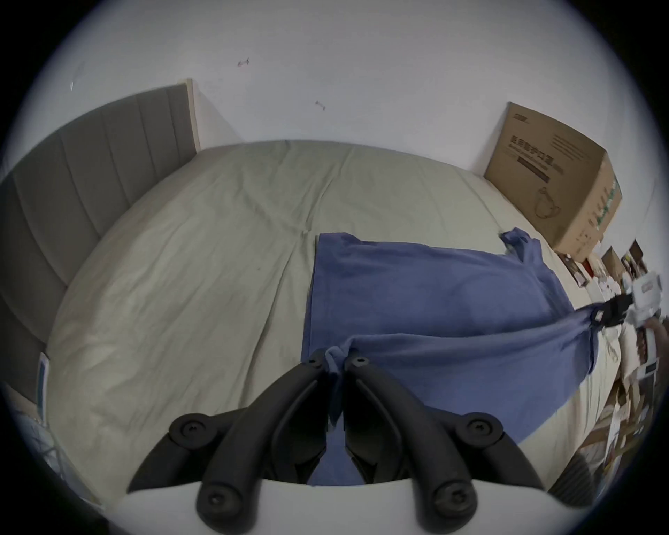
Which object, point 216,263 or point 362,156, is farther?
point 362,156

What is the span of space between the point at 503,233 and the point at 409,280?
15.65 inches

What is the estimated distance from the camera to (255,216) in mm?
335

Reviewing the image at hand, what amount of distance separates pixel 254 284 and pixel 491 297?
356mm

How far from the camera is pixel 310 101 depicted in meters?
0.632

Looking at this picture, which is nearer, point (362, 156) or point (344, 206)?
point (344, 206)

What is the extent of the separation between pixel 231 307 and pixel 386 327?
0.181m

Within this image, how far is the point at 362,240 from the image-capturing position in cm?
31.3

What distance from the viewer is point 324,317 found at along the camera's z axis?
0.711 ft

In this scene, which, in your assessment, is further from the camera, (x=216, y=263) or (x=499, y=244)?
(x=499, y=244)

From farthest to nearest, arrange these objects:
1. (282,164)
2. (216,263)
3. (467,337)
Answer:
1. (282,164)
2. (216,263)
3. (467,337)

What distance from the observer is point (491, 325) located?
0.722 ft

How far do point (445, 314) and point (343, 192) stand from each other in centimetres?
32.3

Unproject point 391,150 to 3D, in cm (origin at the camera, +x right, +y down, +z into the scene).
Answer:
(25.3, -52.7, 76.3)

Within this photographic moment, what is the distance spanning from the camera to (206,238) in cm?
28.7

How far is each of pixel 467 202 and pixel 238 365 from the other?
0.674 metres

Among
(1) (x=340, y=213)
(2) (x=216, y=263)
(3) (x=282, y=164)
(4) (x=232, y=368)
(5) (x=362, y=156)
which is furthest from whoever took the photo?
(5) (x=362, y=156)

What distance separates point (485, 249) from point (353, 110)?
0.748m

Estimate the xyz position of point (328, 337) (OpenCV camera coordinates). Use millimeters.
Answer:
(-7, 72, 199)

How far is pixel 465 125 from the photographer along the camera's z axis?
26.02 inches

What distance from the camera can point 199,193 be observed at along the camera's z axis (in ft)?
1.285

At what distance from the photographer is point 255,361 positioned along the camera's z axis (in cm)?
17.7

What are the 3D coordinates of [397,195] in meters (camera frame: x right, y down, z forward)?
(0.151, -0.175, 0.442)
